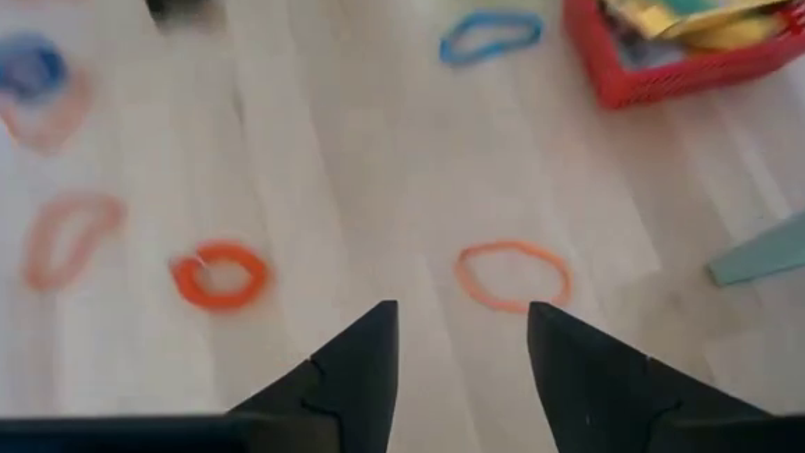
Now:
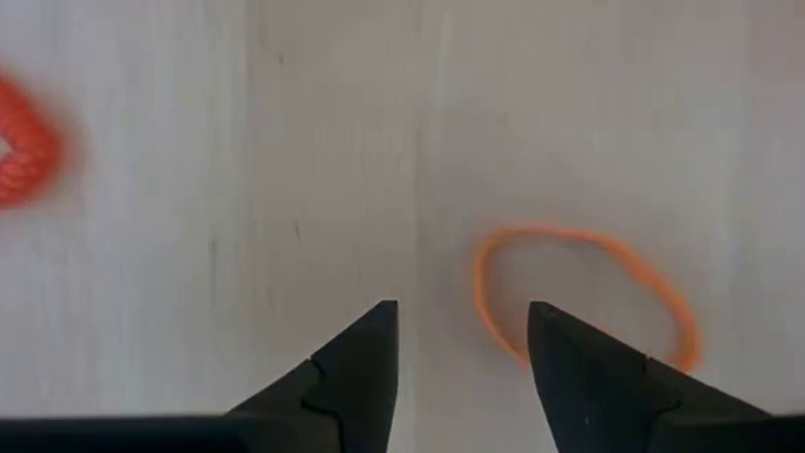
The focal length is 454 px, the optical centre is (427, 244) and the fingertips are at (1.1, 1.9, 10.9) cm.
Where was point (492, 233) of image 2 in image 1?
[460, 251]
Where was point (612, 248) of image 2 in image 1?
[517, 245]
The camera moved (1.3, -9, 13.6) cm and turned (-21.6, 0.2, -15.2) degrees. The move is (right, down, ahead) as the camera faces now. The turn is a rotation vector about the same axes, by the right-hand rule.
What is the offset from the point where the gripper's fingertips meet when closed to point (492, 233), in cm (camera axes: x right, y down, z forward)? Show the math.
Match in image 1: (460, 251)
Lens distortion: small
With the camera's turn undone = (460, 251) rotated by (21.6, -0.2, 15.2) degrees = (481, 84)
Shift in y = 84 - 233 = -149 px
Pixels from centre = 84 - 244 = -160 px
Depth = (focal length * move down - pixels from centre * move ahead) / shift = (454 * (-9) - (-160) * 13.6) / (-149) = (-4086 - (-2176)) / (-149) = -1910 / (-149) = 12.8 cm
Right of the camera = (x - centre x) * depth / focal length = (492 - 427) * 12.8 / 454 = 1.8 cm
Down from the camera = (y - centre y) * depth / focal length = (233 - 244) * 12.8 / 454 = -0.3 cm
From the fingertips = (right, down, depth) - fingertips = (1.8, -0.3, 12.8) - (1.1, 1.9, 10.9) = (0.7, -2.2, 1.9) cm
Between the fingers? no
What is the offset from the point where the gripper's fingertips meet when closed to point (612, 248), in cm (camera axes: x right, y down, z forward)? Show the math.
Match in image 1: (517, 245)
Lens distortion: small
With the camera's turn undone = (517, 245) rotated by (21.6, -0.2, 15.2) degrees = (541, 94)
Shift in y = 94 - 248 = -154 px
Pixels from centre = 94 - 244 = -150 px
Depth = (focal length * move down - pixels from centre * move ahead) / shift = (454 * (-9) - (-150) * 13.6) / (-154) = (-4086 - (-2040)) / (-154) = -2046 / (-154) = 13.3 cm
Right of the camera = (x - centre x) * depth / focal length = (612 - 427) * 13.3 / 454 = 5.4 cm
Down from the camera = (y - centre y) * depth / focal length = (248 - 244) * 13.3 / 454 = 0.1 cm
From the fingertips = (right, down, depth) - fingertips = (5.4, 0.1, 13.3) - (1.1, 1.9, 10.9) = (4.3, -1.8, 2.4) cm
Between the fingers? no
